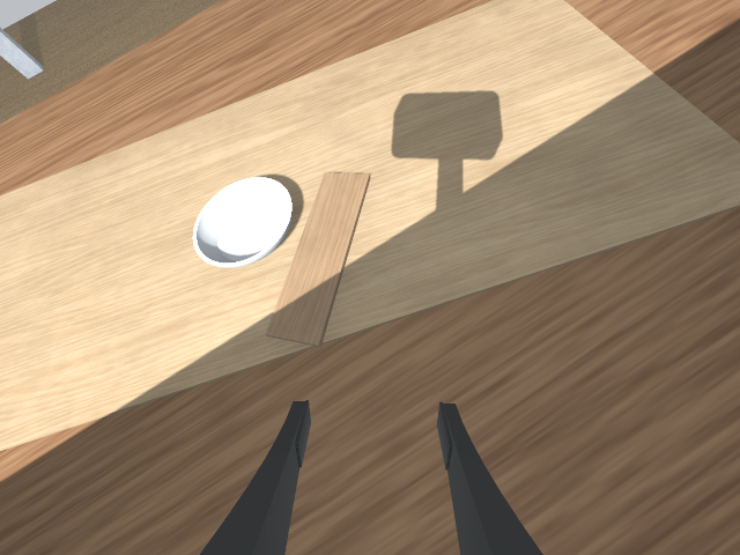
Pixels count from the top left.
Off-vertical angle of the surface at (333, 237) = 90°
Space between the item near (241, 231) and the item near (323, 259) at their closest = 1 cm
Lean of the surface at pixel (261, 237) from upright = 90°
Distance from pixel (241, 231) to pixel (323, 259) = 7 cm
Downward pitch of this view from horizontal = 61°
